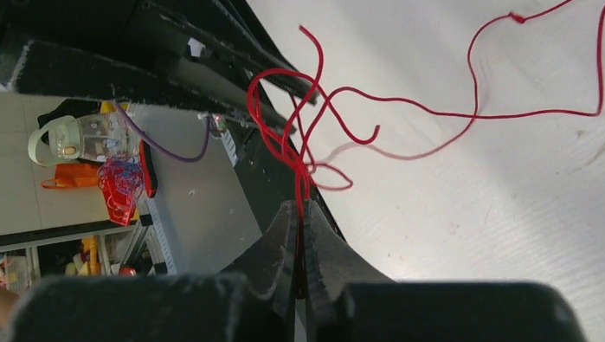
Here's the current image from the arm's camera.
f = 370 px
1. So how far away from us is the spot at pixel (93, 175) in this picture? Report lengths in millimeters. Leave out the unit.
2655
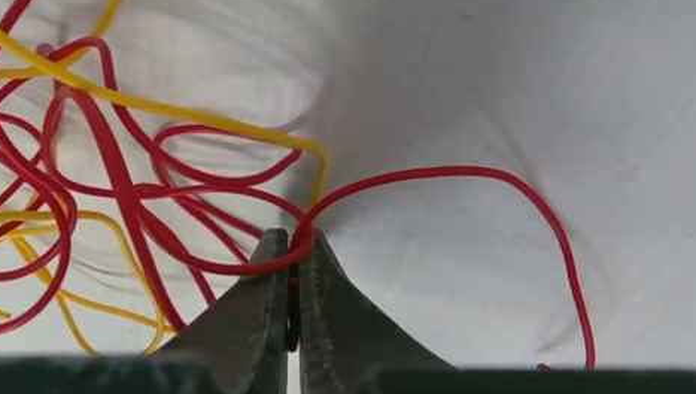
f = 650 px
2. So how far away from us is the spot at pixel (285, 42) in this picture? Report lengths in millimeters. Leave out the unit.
119
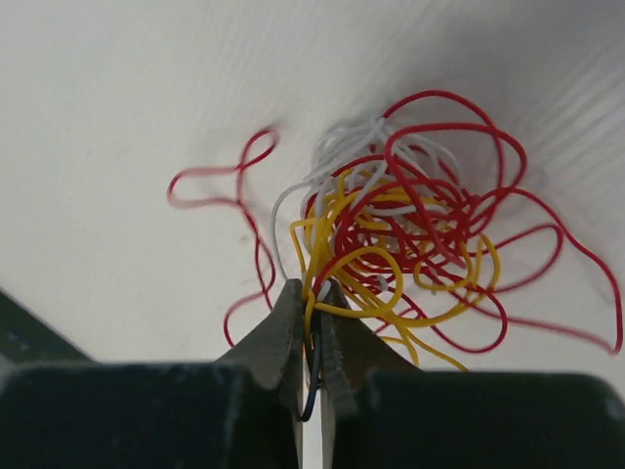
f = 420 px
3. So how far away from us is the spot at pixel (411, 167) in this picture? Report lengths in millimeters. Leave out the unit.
154
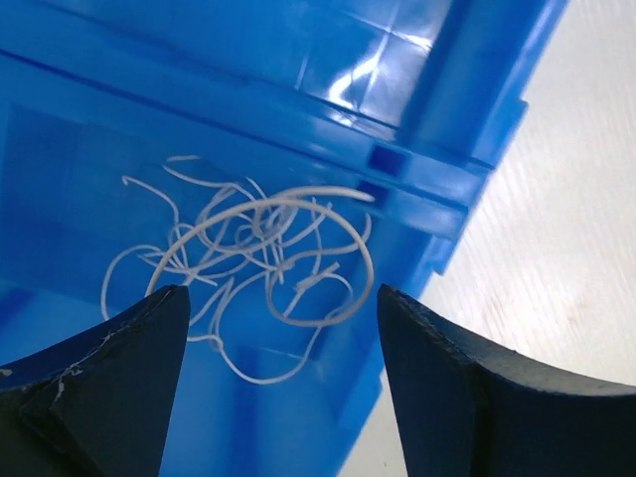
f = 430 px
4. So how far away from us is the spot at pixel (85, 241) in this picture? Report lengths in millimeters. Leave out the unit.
231
